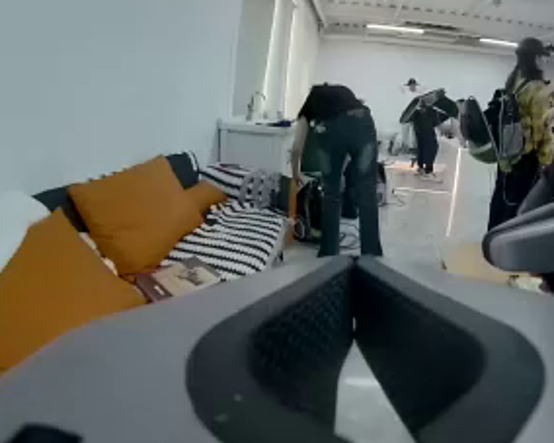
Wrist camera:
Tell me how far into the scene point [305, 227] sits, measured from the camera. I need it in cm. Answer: It's about 213 cm away.
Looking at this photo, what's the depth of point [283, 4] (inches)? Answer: I'd estimate 125 in.
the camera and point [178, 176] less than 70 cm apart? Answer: no
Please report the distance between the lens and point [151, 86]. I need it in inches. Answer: It's about 53 in away.
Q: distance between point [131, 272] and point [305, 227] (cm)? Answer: roughly 128 cm
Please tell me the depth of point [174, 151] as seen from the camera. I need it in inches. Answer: Its depth is about 66 in.
